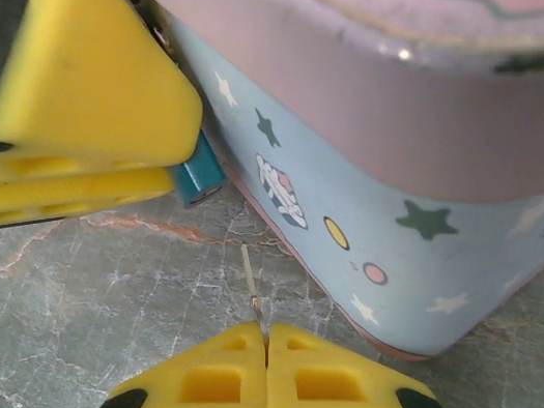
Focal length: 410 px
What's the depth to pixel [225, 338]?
about 8.4 cm
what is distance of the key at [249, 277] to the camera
about 15.2 cm
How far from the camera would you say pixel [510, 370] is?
about 11.5 cm
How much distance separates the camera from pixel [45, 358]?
about 16.7 cm
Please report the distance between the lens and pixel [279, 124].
about 6.2 cm
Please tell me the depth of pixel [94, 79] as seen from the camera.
about 6.3 cm
